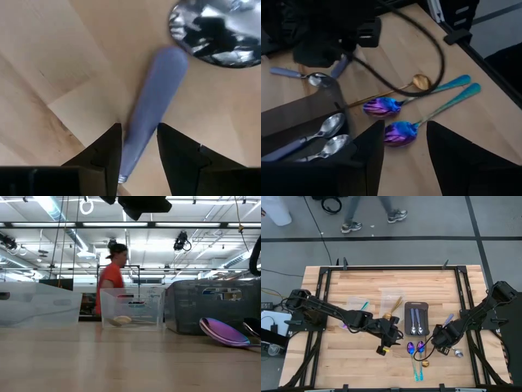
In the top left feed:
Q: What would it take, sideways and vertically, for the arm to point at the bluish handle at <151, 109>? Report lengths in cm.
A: Go 0.4 centimeters right and 1.5 centimeters up.
